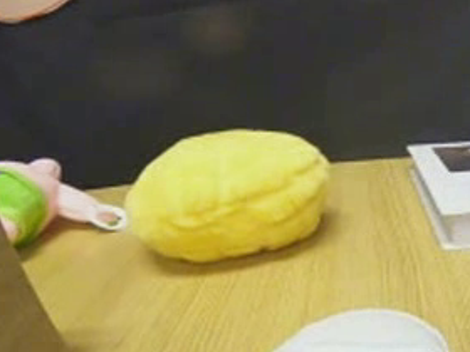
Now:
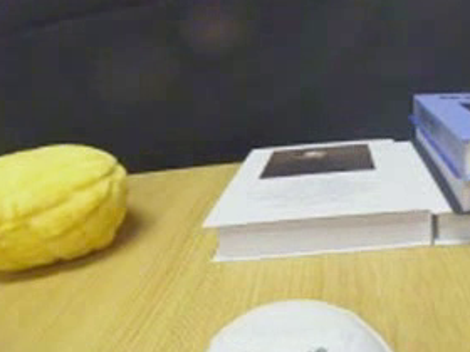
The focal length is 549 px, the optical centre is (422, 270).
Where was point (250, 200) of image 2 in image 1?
[465, 191]
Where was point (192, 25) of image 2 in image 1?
[313, 22]
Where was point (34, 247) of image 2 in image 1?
[250, 234]
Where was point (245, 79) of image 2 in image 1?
[373, 78]
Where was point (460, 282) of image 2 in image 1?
out of view
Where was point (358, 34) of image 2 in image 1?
out of view
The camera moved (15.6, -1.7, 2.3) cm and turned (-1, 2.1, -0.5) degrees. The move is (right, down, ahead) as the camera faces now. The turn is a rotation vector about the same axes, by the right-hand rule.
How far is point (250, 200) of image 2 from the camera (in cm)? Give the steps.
Match in image 1: (465, 191)
Lens distortion: too large to triangulate
Depth by eye ≈ 42.5 cm
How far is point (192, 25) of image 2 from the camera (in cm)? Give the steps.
Match in image 1: (313, 22)
Lens distortion: too large to triangulate
Depth by eye ≈ 65.7 cm
